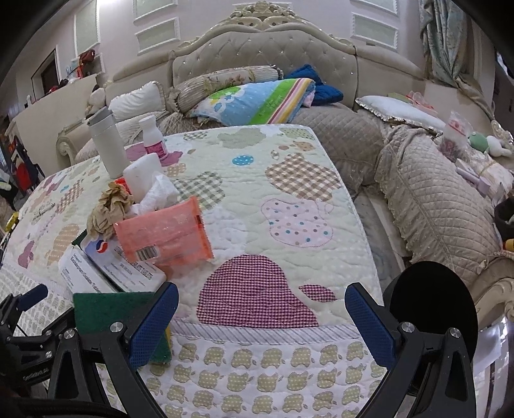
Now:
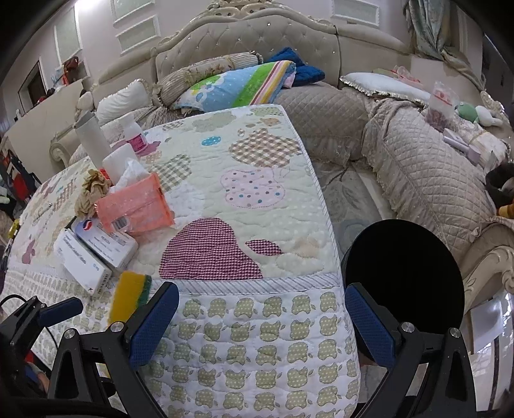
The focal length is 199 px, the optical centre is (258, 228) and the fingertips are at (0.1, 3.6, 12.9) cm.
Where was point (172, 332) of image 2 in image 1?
[219, 383]
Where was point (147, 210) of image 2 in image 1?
[184, 241]
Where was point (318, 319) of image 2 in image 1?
[369, 364]
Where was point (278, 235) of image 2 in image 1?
[332, 280]
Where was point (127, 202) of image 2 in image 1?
[158, 230]
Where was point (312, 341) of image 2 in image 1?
[363, 383]
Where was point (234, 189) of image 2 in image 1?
[278, 222]
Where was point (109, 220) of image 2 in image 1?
[133, 248]
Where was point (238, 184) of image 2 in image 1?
[282, 216]
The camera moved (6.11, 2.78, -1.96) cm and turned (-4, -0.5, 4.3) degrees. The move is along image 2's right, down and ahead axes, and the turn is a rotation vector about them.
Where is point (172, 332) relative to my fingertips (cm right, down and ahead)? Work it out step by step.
In image 1: (219, 383)
Lens distortion: too large to triangulate
Depth ~ 16.3 cm
Right of the camera ~ -8.4 cm
Down from the camera ~ 10.2 cm
Offset = (right, down, depth) - fingertips = (-8.4, 10.2, 16.3) - (0.1, 3.6, 12.9) = (-8.5, 6.6, 3.4) cm
Is that point where the fingertips would close? no
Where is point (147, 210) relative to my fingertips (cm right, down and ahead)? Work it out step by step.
In image 1: (184, 241)
Lens distortion: too large to triangulate
Depth ~ 21.3 cm
Right of the camera ~ -13.4 cm
Down from the camera ~ -2.2 cm
Offset = (right, down, depth) - fingertips = (-13.4, -2.2, 21.3) - (0.1, 3.6, 12.9) = (-13.5, -5.8, 8.4) cm
Is that point where the fingertips would close? no
